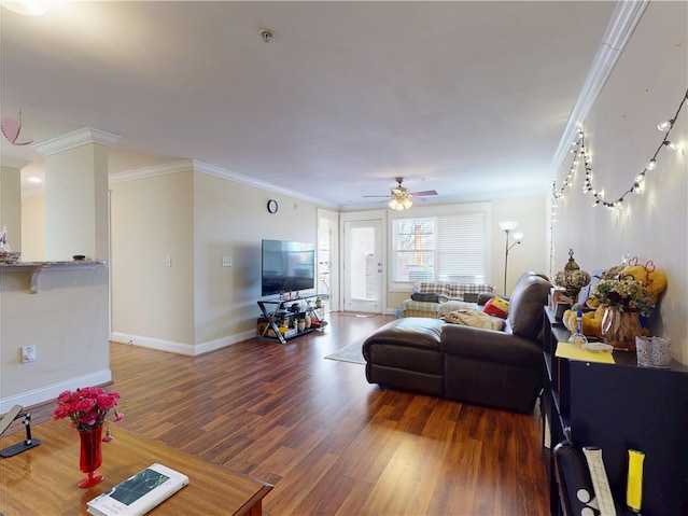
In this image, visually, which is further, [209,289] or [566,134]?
[209,289]

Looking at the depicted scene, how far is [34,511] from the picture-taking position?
1.00 m

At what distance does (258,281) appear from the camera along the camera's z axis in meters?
5.22

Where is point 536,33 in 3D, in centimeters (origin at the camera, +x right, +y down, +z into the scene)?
(101, -117, 176)

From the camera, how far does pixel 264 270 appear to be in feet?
16.0

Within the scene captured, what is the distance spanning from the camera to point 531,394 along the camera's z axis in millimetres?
2581

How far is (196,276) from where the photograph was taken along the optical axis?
13.8ft

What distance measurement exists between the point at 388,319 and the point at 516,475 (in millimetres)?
4709

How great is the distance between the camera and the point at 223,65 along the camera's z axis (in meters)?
2.03

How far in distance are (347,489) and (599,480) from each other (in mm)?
1223

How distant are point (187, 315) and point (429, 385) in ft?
9.97

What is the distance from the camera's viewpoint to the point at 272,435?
91.9 inches

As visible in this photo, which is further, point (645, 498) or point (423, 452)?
point (423, 452)

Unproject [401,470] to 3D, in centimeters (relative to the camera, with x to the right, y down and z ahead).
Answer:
(33, 124, 196)

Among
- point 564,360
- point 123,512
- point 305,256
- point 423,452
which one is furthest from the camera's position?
point 305,256

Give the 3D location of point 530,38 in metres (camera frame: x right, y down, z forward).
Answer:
(1.00, -1.18, 1.79)

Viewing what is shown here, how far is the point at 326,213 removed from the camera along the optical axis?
7046 mm

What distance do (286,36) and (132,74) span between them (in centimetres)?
113

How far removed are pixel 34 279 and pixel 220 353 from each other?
6.76 feet

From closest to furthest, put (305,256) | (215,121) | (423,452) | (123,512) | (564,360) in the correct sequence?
(123,512)
(564,360)
(423,452)
(215,121)
(305,256)

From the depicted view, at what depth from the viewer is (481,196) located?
624 centimetres

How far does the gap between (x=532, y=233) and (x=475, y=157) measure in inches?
105

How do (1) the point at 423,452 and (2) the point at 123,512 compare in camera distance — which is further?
(1) the point at 423,452
